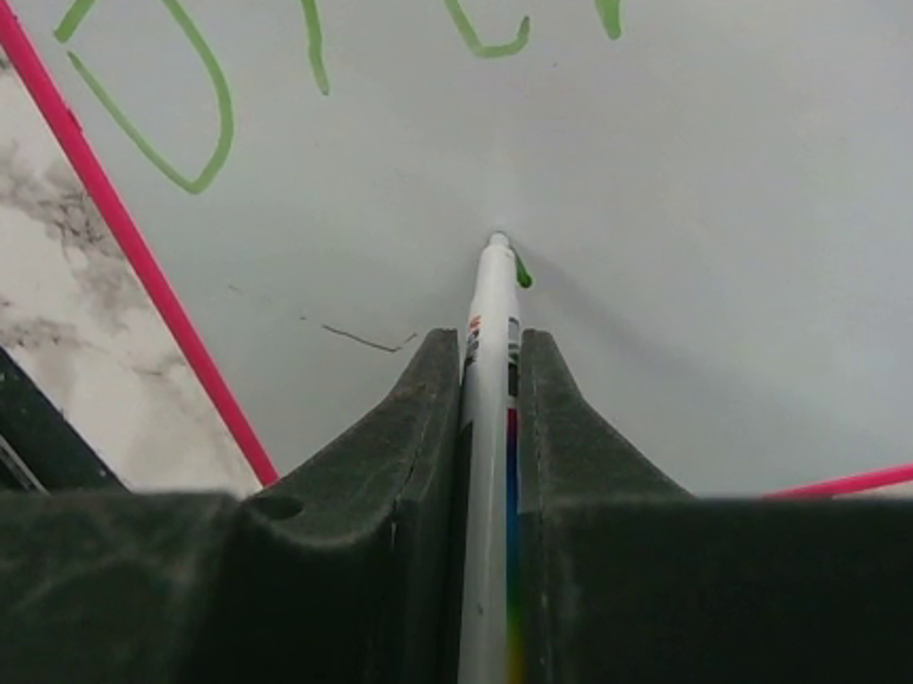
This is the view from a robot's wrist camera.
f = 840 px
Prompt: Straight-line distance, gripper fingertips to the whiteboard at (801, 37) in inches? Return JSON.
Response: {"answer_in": 3}

